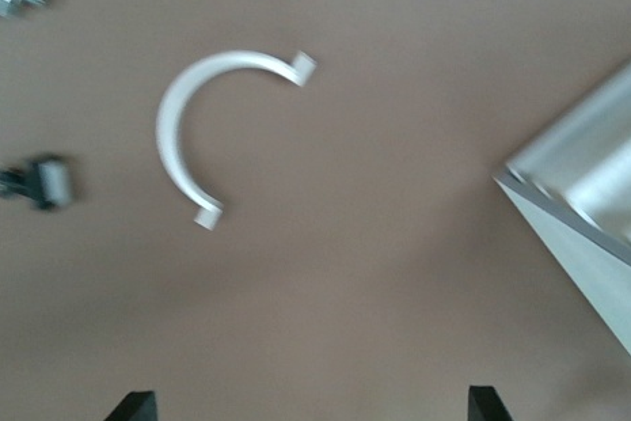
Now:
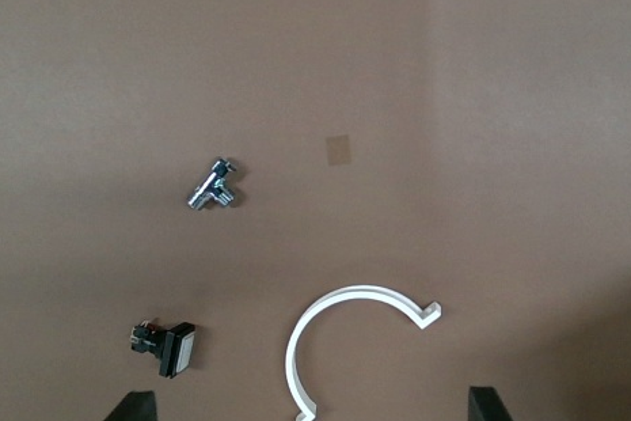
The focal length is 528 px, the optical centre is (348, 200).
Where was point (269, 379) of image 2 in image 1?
[158, 187]
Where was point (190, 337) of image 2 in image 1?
[58, 166]
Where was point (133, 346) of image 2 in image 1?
[1, 194]
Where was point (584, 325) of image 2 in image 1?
[462, 38]
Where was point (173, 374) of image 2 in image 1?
[49, 204]
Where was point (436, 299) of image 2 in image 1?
[305, 51]
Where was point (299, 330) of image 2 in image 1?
[172, 127]
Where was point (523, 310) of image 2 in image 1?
[398, 38]
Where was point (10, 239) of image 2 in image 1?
out of view
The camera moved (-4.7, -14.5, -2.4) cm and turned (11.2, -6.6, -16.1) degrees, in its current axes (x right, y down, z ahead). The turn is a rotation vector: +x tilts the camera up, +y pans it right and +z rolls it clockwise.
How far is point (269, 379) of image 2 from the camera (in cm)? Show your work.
In image 1: (158, 187)
Lens distortion: small
Corrected for the turn = (158, 187) rotated by (-11.2, 6.6, 16.1) degrees = (219, 246)
Parallax in y = 246 − 379 = -133 px
Pixels from centre = 246 − 200 = 46 px
Depth = (focal length × move down − pixels from centre × move ahead) / parallax = (528 × (-14.5) − 46 × (-2.4)) / (-133) = (-7656 − (-110.4)) / (-133) = -7545.6 / (-133) = 56.7 cm
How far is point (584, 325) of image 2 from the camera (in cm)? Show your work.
In image 1: (462, 38)
Lens distortion: small
Corrected for the turn = (462, 38) rotated by (-11.2, 6.6, 16.1) degrees = (549, 187)
Parallax in y = 187 − 325 = -138 px
Pixels from centre = 187 − 200 = -13 px
Depth = (focal length × move down − pixels from centre × move ahead) / parallax = (528 × (-14.5) − (-13) × (-2.4)) / (-138) = (-7656 − 31.2) / (-138) = -7687.2 / (-138) = 55.7 cm
